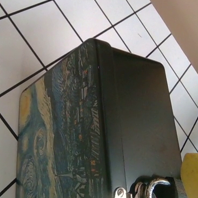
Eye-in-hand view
How far in the gripper's pointing direction does the painted lid at x=64, y=133 lie beyond the fingertips?
1: 8 cm
2: 12 cm
Answer: 1
What planar move lines the claw up with the shackle at x=149, y=191, no forward motion?
1: left: 5 cm and up: 6 cm
2: right: 5 cm and up: 6 cm
3: right: 5 cm and down: 6 cm
4: left: 5 cm and down: 6 cm
Answer: 3
Tell me which way, left or right, the TCP should go for the painted lid at x=64, y=133.
1: left
2: right
Answer: 1
Forward gap along the tool axis between gripper tips and the shackle at x=149, y=191?
1: 6 cm
2: 3 cm
3: 13 cm
Answer: 2
